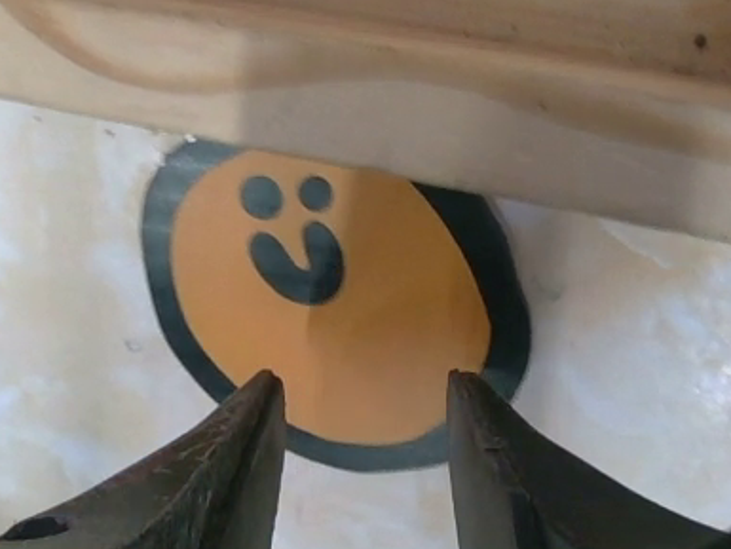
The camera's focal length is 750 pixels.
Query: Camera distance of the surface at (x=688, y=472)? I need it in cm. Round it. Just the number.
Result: 16
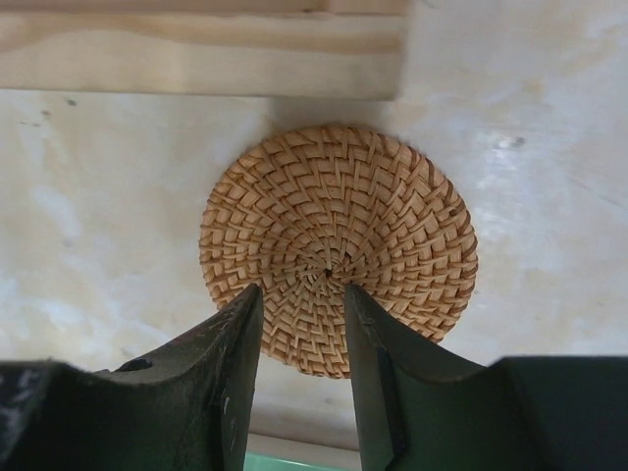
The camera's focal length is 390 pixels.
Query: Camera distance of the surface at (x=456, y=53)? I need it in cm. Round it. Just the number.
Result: 12
